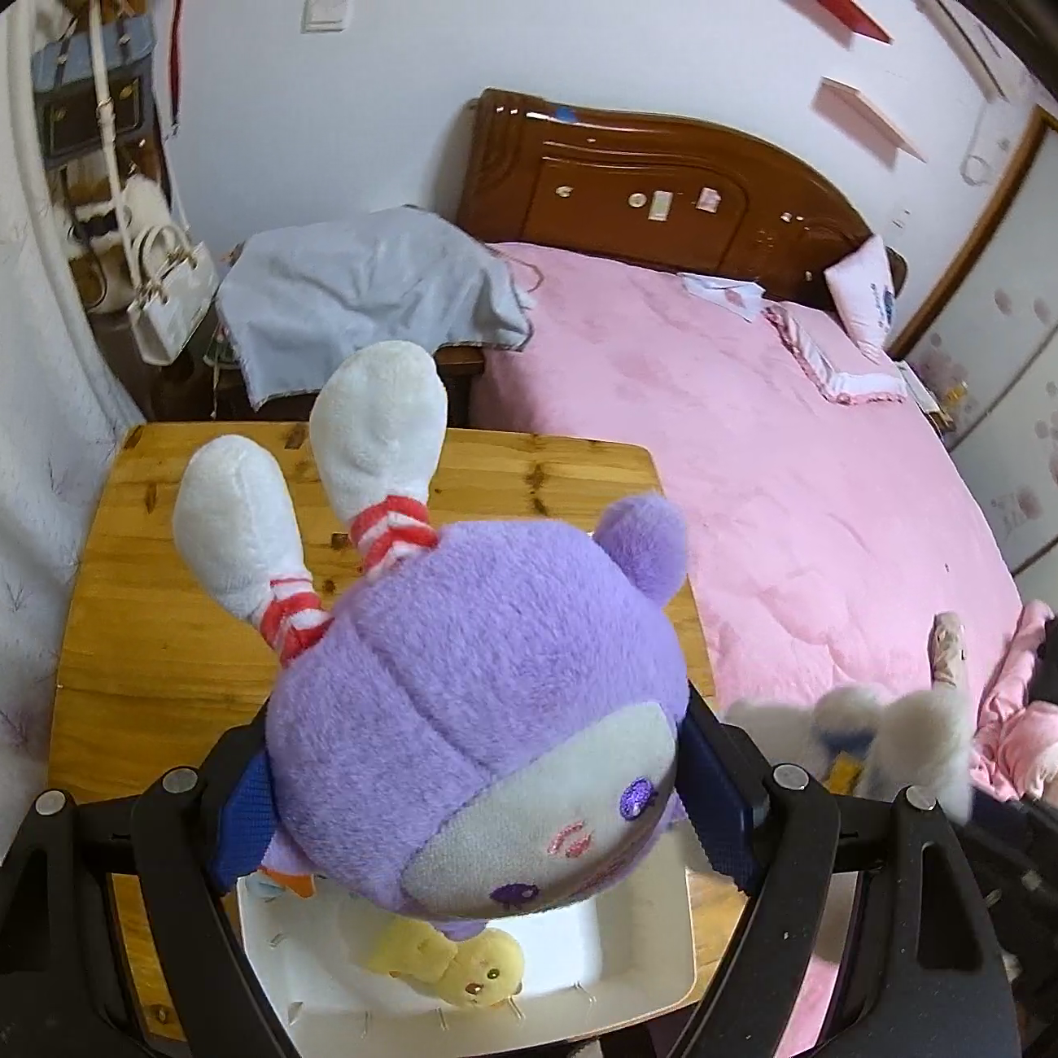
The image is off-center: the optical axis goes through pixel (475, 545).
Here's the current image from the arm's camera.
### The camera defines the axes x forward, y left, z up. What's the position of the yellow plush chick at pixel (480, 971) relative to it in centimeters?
(24.9, 0.0, -29.1)

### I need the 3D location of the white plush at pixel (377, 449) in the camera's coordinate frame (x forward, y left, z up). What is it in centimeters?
(8.4, 1.8, 1.6)

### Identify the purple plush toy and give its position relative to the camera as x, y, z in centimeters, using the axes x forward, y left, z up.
(7.0, 0.1, -2.8)

